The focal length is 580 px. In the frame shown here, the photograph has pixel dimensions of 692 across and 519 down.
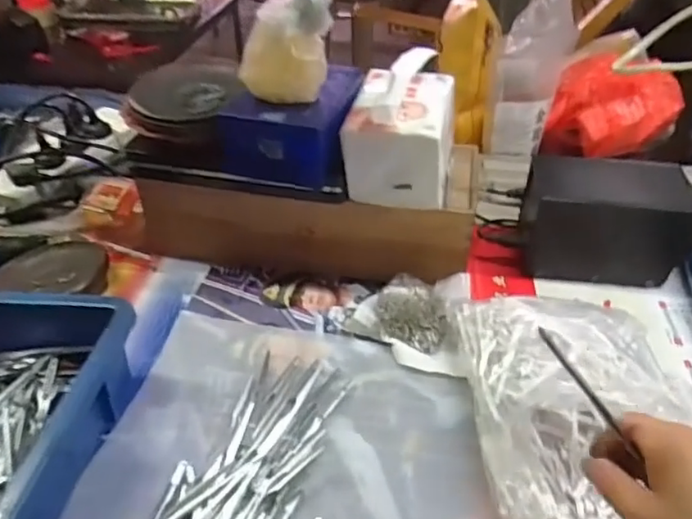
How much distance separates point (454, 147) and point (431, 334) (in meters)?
0.21

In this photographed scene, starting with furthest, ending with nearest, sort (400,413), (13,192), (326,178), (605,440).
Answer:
(13,192), (326,178), (400,413), (605,440)

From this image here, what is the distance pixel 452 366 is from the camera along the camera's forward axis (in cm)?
51.4

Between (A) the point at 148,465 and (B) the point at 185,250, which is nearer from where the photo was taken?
(A) the point at 148,465

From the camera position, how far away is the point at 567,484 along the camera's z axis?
409 mm

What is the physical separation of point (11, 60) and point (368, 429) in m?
1.59

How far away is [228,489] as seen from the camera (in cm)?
42.1

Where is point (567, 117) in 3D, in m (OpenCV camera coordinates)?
(0.331, -0.212, 0.848)

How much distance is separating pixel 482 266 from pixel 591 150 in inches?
12.43

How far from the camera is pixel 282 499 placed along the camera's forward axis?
1.372ft

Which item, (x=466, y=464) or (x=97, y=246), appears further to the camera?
(x=97, y=246)

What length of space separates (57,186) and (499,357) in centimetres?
57.7

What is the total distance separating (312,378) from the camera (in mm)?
509

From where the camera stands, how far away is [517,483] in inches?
15.62

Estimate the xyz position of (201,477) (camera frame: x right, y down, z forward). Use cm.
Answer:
(-10.4, 15.8, 43.0)

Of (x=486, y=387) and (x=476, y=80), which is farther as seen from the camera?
(x=476, y=80)

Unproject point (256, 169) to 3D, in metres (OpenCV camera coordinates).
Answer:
(-0.079, -0.080, 0.527)

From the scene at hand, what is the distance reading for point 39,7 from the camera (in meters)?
1.74

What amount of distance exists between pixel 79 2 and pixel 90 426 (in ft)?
5.50

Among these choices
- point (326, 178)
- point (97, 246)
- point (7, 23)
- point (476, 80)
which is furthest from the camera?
point (7, 23)

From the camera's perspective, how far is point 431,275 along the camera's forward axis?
1.964 ft

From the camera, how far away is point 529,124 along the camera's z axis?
0.81 metres

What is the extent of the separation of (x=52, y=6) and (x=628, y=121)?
1667 mm
